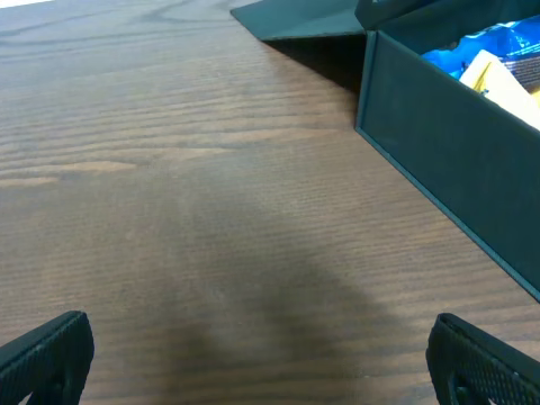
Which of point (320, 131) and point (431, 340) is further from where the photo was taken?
point (320, 131)

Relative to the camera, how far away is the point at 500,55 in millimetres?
267

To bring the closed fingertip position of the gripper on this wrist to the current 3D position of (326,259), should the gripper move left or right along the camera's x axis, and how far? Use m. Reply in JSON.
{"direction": "right", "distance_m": 0.039}

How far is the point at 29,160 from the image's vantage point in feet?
0.947

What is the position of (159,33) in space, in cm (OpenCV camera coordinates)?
(-12.4, -18.9, 40.2)

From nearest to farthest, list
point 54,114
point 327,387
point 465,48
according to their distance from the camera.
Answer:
point 327,387
point 465,48
point 54,114

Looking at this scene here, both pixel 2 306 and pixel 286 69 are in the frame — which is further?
pixel 286 69

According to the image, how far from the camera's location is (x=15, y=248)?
0.781 ft

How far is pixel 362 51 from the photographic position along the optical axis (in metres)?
0.361

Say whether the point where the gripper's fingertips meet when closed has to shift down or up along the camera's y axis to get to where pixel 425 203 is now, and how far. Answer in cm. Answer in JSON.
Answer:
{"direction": "up", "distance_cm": 3.4}

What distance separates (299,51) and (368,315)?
0.270 metres

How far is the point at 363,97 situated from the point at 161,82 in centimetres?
19.2

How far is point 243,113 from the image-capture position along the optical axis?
1.023ft

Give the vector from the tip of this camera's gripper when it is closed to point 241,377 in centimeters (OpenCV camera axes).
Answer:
(-1.0, 5.6, 9.1)

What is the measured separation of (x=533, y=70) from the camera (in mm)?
263

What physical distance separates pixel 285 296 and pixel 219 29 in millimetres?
314

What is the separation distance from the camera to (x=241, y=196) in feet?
0.843

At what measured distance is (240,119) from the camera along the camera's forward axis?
30.7 cm

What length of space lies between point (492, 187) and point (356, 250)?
84mm

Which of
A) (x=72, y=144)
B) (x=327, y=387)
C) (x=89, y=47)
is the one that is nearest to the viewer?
(x=327, y=387)

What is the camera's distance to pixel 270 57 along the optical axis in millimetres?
361

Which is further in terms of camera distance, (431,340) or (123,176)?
(123,176)

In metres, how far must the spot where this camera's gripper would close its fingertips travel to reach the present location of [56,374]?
0.046

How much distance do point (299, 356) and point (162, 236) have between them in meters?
0.115

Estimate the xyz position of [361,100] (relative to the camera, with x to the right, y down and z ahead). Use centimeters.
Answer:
(6.8, -7.6, 27.3)

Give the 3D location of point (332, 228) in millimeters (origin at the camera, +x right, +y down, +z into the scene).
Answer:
(40, 17, 238)

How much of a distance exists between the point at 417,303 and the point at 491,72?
15.4 centimetres
